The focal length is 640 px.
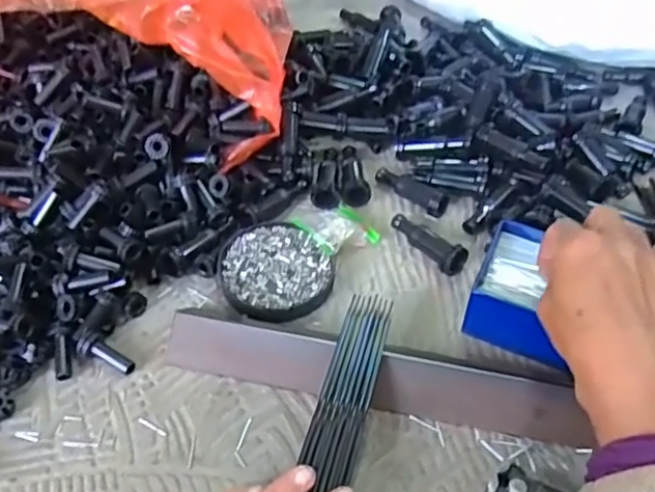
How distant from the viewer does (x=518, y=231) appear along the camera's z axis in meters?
0.458

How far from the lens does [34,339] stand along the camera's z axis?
0.420m

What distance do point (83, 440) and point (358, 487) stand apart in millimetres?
168

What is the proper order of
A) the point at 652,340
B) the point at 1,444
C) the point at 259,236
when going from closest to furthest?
1. the point at 652,340
2. the point at 1,444
3. the point at 259,236

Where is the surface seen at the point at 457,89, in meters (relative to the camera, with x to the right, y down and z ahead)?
(0.123, -0.148, 0.605)

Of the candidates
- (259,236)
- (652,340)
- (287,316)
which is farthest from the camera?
(259,236)

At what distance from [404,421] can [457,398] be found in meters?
0.036

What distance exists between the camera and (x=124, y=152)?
1.629ft

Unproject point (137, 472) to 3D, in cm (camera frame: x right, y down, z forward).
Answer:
(-11.1, 13.2, 37.3)

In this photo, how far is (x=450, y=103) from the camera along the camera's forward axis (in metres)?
0.591

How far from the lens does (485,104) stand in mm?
563

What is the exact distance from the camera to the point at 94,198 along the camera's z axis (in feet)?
1.524

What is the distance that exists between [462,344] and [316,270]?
11.8cm

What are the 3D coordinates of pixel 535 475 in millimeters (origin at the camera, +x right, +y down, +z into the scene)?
(121, 133, 371)

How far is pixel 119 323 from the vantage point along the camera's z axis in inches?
17.49

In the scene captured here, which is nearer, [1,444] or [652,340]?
[652,340]

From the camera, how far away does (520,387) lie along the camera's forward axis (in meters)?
0.395

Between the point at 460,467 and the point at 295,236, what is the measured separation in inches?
8.19

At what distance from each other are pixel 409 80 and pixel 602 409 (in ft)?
1.241

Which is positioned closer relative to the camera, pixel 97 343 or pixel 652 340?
pixel 652 340

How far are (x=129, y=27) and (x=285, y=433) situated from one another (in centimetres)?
32.5

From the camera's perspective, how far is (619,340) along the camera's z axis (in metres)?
0.310

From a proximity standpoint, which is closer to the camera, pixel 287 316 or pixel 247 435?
pixel 247 435
